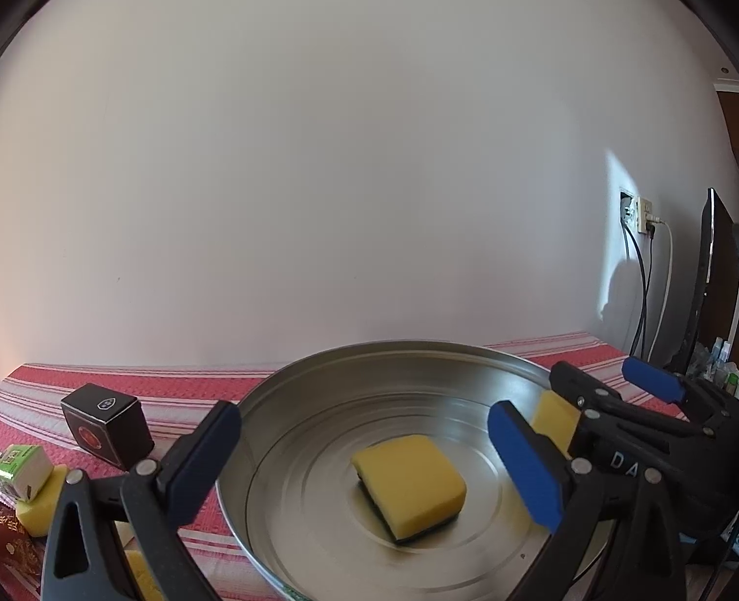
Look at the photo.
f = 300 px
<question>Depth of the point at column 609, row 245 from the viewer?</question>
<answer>About 47.0 centimeters</answer>
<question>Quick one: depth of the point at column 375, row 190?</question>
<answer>About 36.8 centimeters</answer>
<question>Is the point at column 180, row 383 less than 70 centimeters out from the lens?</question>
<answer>Yes</answer>
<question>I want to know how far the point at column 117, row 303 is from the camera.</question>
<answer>About 33.6 centimeters</answer>
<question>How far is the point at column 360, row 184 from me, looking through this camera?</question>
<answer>About 36.2 centimeters</answer>
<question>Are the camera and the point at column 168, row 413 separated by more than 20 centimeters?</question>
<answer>Yes</answer>
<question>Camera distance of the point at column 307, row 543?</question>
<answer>About 14.4 centimeters</answer>
